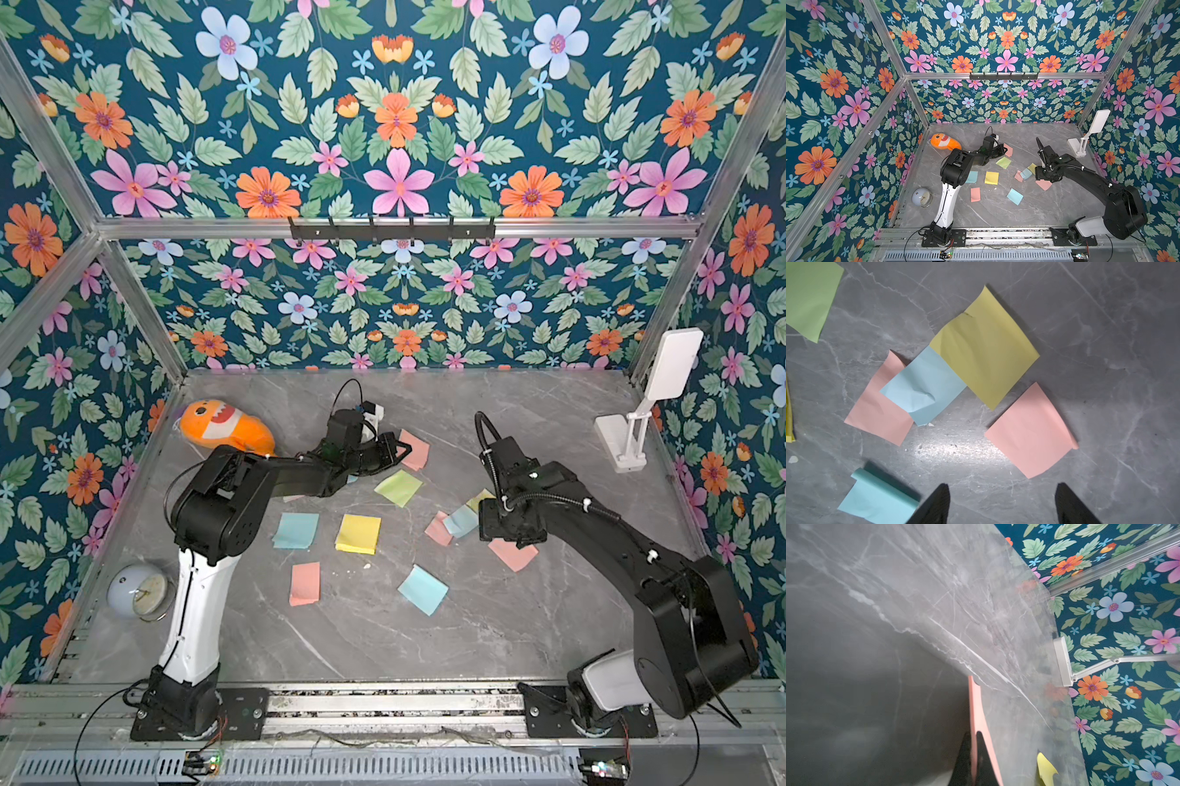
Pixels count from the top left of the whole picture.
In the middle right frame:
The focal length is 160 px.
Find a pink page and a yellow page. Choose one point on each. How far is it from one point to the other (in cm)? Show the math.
Pink page: pixel (1032, 432), depth ≈ 16.8 cm
Yellow page: pixel (984, 348), depth ≈ 14.9 cm
Gap in the image plane ≈ 9.0 cm
Depth gap = 16.8 - 14.9 = 1.9 cm
Distance = sqrt(gap in the image plane^2 + depth gap^2) = sqrt(9.0^2 + 1.9^2) = 9.2 cm
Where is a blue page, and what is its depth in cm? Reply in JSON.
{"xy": [922, 387], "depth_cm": 15.7}
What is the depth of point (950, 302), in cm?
14.9
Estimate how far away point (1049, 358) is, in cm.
15.4
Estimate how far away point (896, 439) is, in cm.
15.8
